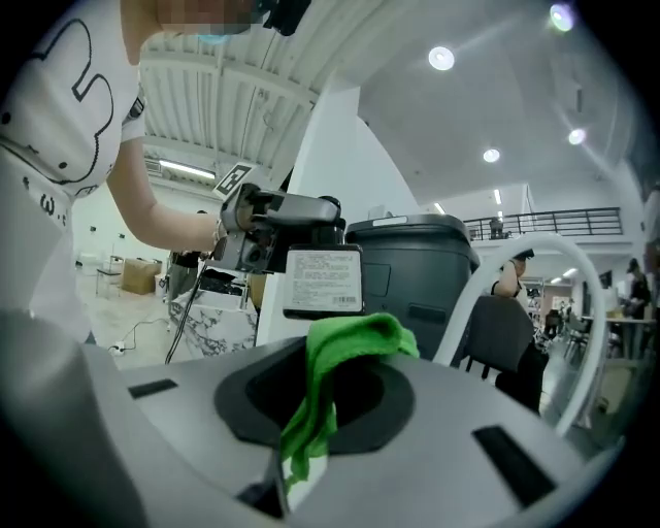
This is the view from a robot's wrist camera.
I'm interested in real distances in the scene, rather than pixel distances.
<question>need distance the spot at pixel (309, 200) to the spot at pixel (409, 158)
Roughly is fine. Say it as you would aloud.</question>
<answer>Five hundred forty-six centimetres</answer>
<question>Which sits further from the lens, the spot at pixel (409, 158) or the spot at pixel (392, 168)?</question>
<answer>The spot at pixel (409, 158)</answer>
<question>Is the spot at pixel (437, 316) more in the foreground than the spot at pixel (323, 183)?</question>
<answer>Yes</answer>
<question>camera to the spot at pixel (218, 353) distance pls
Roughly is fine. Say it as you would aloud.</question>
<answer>Sixty-six centimetres</answer>
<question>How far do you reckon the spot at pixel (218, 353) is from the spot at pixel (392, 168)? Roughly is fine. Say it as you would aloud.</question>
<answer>Three hundred twenty-eight centimetres</answer>
